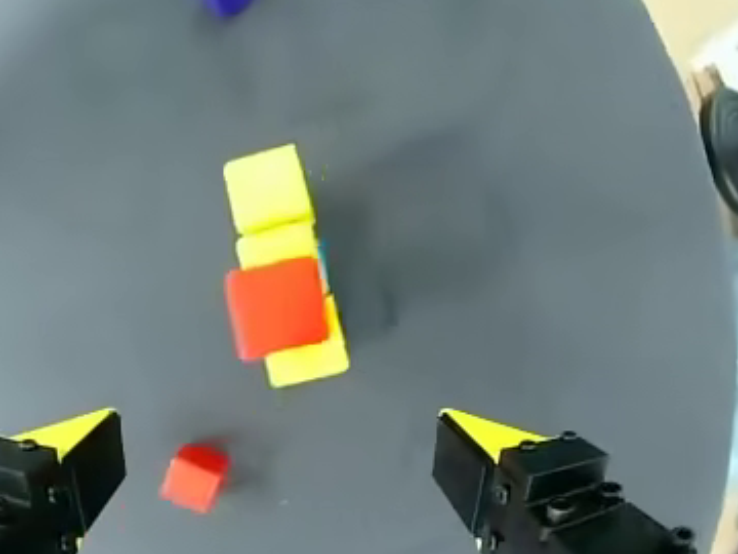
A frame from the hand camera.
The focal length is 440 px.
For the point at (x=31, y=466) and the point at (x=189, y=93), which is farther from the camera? The point at (x=189, y=93) is more distant.
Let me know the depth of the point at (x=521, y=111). It's about 265 mm away.
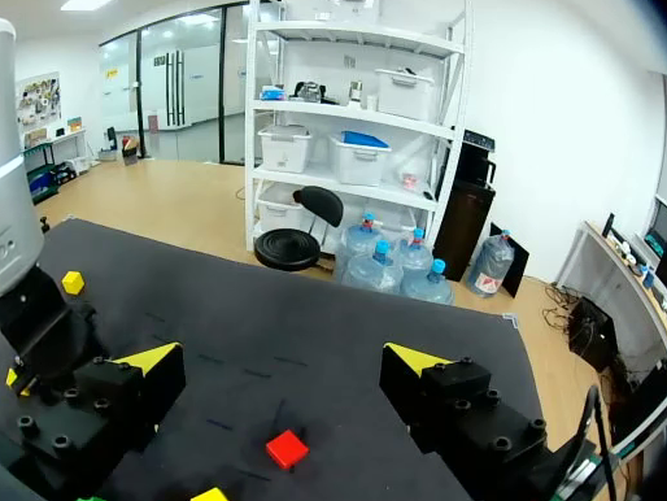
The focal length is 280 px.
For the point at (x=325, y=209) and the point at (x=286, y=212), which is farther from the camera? The point at (x=286, y=212) is more distant.
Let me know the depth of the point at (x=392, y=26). It's about 1194 mm away.
